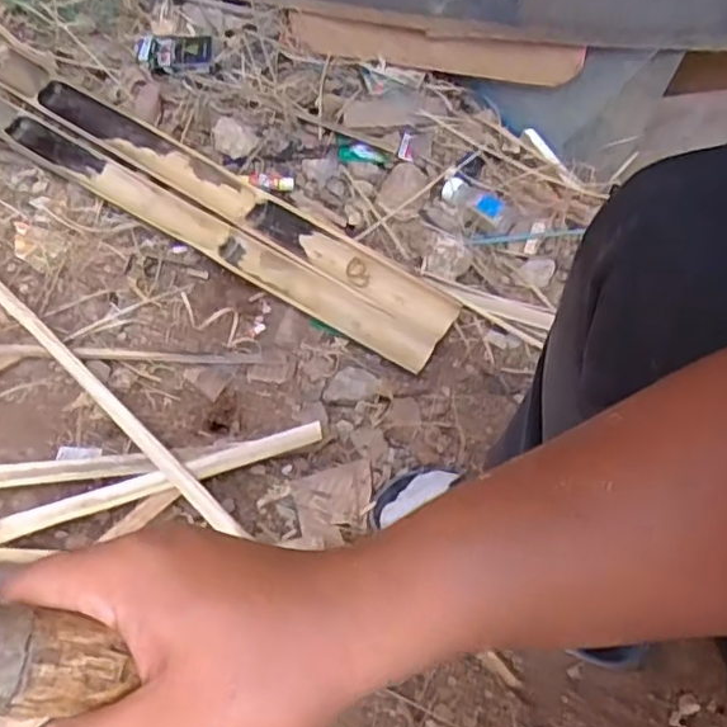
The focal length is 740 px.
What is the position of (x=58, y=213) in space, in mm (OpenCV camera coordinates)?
(-402, -198, 967)

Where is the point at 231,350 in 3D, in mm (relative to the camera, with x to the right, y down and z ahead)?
(-150, -15, 839)

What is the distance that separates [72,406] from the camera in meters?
0.829

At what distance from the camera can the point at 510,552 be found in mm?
253

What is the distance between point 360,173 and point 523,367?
343 mm

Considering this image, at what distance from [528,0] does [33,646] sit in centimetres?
90.1

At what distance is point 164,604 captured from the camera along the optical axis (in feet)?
0.751

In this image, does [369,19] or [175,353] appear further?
[369,19]

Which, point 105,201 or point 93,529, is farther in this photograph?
point 105,201

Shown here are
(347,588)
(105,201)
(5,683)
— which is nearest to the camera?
(5,683)

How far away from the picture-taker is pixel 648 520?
0.835 ft

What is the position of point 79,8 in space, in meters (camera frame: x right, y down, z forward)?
(-0.445, -0.556, 1.140)

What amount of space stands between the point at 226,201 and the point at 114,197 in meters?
0.144

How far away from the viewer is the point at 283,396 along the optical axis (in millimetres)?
822

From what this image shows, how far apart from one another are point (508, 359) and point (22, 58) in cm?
81.8

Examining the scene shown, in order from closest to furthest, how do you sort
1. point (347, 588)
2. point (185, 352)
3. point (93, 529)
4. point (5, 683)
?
point (5, 683), point (347, 588), point (93, 529), point (185, 352)

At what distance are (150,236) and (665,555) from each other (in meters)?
0.822

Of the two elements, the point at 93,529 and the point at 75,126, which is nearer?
the point at 93,529

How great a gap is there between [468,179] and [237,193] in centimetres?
30.1

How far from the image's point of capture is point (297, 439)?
739 millimetres

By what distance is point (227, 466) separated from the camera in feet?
2.381

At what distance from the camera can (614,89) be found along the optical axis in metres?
0.940

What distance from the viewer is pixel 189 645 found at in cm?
22.4
